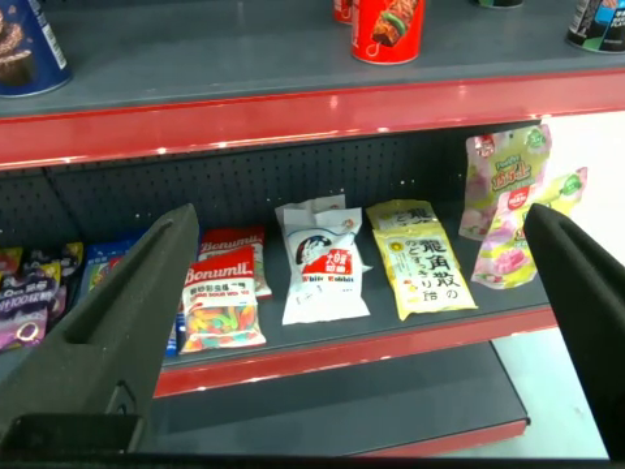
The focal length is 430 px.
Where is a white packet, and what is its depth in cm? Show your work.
Pixel: (319, 233)
Opposite edges: (326, 211), (326, 319)
Apparent span = 319 − 211 = 108 px
Real span ≈ 19.8 cm
Distance = focal length × real span / apparent span = 430 × 19.8 / 108 = 78.8 cm
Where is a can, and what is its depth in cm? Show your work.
Pixel: (386, 18)
Opposite edges: (353, 32), (421, 32)
Apparent span = 421 − 353 = 68 px
Real span ≈ 6.2 cm
Distance = focal length × real span / apparent span = 430 × 6.2 / 68 = 39.2 cm
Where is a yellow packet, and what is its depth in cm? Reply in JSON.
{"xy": [426, 279], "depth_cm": 75.9}
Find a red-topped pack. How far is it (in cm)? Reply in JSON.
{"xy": [224, 240], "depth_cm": 82.2}
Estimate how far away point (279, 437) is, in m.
1.000
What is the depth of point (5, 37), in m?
0.331
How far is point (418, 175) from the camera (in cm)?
88.9
